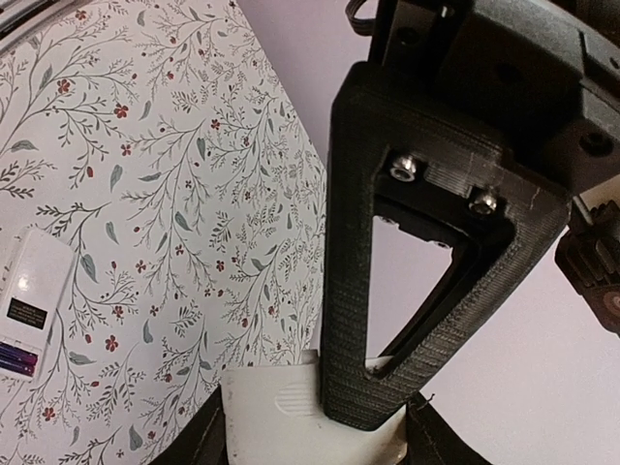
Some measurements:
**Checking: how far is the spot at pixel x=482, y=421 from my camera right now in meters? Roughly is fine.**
Roughly 0.46 m.

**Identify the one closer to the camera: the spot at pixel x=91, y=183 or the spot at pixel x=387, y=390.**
The spot at pixel x=387, y=390.

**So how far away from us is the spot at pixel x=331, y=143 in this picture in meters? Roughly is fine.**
Roughly 0.07 m.

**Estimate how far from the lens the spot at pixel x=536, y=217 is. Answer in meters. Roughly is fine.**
Roughly 0.07 m.

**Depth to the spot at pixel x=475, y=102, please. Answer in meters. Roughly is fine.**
Roughly 0.06 m.

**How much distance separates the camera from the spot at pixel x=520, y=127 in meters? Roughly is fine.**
Roughly 0.06 m.

